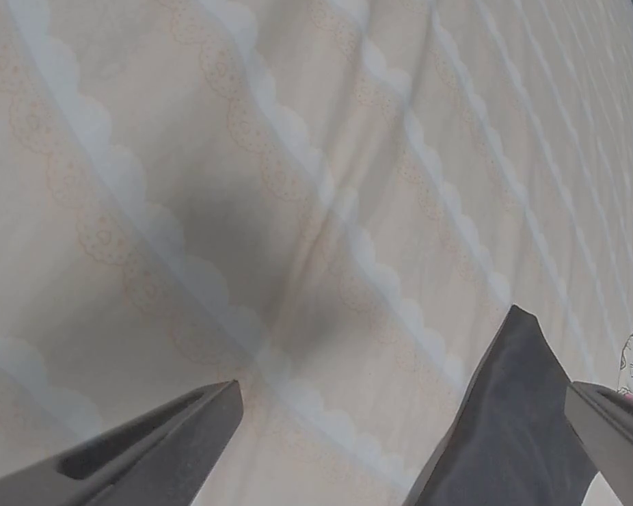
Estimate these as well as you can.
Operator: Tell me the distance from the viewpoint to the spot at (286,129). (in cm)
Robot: 16.7
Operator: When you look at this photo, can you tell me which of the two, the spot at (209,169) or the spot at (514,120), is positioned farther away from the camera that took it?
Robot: spot at (514,120)
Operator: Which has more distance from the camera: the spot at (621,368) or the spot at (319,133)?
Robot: spot at (621,368)
